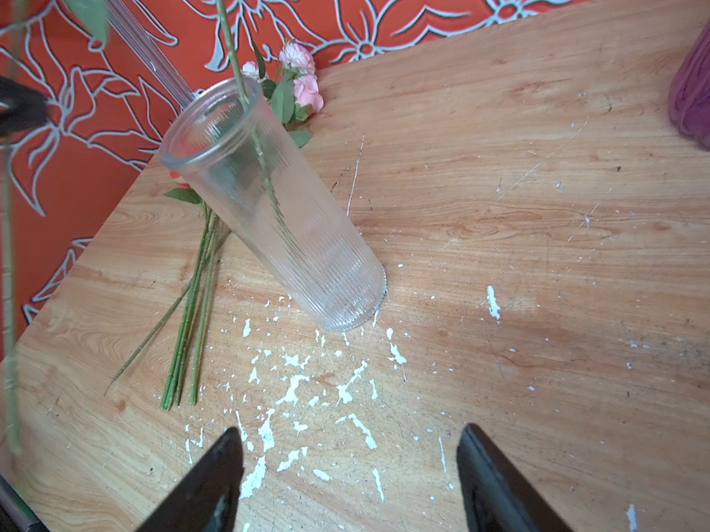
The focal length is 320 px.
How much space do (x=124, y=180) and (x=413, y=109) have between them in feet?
2.172

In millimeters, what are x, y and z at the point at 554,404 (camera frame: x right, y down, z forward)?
(135, 88, 220)

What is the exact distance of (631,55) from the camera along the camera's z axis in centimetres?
33.8

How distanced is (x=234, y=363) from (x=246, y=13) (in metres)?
0.602

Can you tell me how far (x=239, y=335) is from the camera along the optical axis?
0.358m

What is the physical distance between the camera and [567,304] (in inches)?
9.71

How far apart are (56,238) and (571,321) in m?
0.841

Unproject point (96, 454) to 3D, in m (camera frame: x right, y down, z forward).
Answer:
(-0.282, 0.193, 0.352)

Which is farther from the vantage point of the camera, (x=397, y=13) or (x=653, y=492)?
(x=397, y=13)

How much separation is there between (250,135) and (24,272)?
2.291 feet

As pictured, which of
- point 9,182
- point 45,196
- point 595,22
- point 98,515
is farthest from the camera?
point 45,196

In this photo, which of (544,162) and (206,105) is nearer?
(206,105)

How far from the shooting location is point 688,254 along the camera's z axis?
232mm

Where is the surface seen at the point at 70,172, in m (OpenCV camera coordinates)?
(-0.567, -0.176, 0.628)

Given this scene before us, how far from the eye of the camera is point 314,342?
0.316 m

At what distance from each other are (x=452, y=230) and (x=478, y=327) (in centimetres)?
9.7

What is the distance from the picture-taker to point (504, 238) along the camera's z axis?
0.293m

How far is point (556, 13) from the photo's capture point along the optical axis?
41.9 cm

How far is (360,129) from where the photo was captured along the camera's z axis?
0.461m

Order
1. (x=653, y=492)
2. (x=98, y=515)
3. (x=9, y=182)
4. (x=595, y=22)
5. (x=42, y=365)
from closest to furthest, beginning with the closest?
(x=653, y=492) < (x=98, y=515) < (x=595, y=22) < (x=42, y=365) < (x=9, y=182)

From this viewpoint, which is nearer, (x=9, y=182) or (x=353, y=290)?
(x=353, y=290)

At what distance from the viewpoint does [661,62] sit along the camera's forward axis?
1.048ft

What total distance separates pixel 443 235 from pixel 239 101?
214 mm
